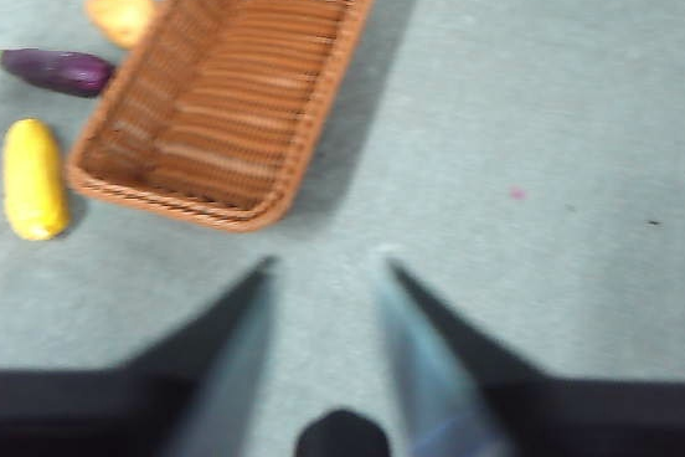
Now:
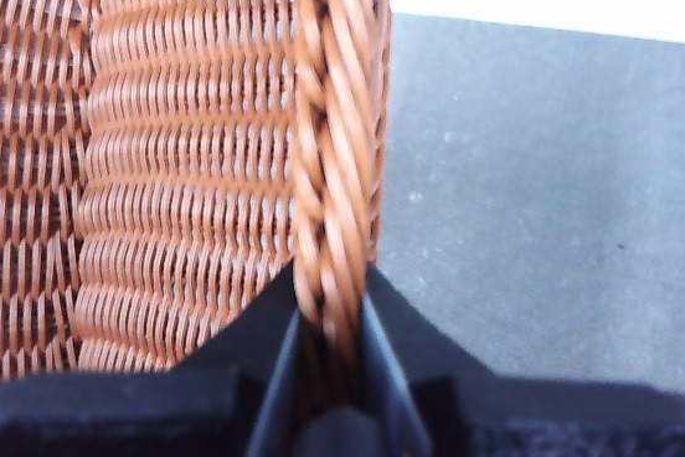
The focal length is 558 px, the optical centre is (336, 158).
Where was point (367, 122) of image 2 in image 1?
moved
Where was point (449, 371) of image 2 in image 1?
on the gripper
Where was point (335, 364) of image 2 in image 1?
moved
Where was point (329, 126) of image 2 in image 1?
moved
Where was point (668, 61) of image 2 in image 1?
out of view
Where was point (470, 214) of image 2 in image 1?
out of view
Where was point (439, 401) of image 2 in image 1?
on the gripper
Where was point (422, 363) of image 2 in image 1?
on the gripper
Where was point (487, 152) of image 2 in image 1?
out of view
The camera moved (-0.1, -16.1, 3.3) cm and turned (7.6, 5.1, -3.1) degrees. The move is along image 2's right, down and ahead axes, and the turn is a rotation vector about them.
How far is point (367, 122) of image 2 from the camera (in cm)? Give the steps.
Same point in image 1: it moved, so can't triangulate
Estimated depth ≈ 9.5 cm
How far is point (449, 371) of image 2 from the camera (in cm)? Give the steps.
Same point in image 1: it moves with the camera, so can't triangulate
Estimated depth ≈ 8.1 cm
